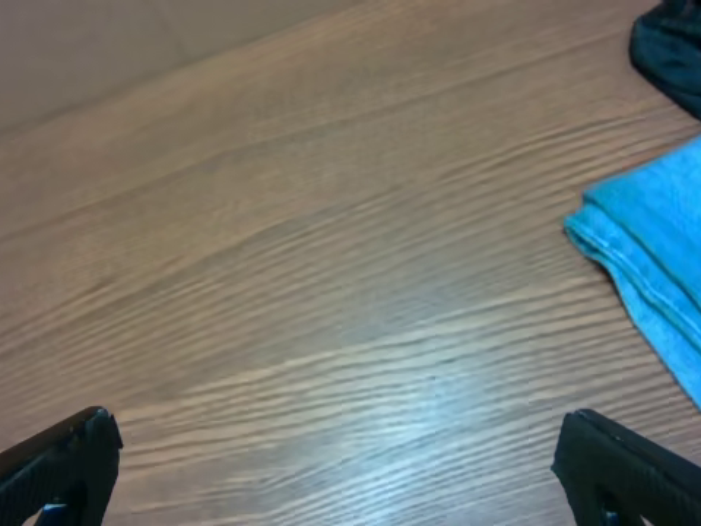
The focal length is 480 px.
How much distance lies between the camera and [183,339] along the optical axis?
0.367 m

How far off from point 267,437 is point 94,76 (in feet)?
1.469

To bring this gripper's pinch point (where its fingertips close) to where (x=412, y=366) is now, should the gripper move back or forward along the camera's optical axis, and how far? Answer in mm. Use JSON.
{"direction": "forward", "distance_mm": 226}

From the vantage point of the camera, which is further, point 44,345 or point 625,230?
point 44,345

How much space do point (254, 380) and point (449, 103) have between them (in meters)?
0.287

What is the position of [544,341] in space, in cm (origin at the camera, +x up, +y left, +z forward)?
(-5.1, -12.5, 31.0)

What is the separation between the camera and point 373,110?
1.437 feet

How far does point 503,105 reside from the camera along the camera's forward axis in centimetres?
40.7

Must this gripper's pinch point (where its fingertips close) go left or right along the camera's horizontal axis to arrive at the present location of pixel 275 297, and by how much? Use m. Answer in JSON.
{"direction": "left", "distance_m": 0.056}

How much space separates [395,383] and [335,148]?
0.713ft

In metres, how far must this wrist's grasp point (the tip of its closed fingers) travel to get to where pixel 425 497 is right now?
0.220

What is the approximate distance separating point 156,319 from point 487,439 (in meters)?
0.265

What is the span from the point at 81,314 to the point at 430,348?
297 millimetres

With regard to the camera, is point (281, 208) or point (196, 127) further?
point (196, 127)

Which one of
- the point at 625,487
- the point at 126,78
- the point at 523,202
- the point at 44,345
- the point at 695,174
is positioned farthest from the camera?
the point at 126,78

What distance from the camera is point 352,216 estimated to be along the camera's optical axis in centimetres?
38.8

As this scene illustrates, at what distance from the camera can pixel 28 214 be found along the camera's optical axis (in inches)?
18.69

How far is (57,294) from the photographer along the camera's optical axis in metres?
0.417

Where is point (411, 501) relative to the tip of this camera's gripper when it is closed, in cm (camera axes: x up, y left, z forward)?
(-10.8, -3.9, 18.9)

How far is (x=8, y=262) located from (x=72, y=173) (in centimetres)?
11.0

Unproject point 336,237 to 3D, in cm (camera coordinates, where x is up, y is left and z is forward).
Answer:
(2.1, 1.1, 38.2)

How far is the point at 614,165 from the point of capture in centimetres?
35.9

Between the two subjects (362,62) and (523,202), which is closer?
(523,202)

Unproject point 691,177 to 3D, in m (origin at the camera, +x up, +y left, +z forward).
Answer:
(0.054, -0.216, 0.304)

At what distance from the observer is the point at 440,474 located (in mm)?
287

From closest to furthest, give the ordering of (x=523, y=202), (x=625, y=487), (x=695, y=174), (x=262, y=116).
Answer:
1. (x=625, y=487)
2. (x=695, y=174)
3. (x=523, y=202)
4. (x=262, y=116)

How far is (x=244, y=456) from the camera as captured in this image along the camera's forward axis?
1.036 feet
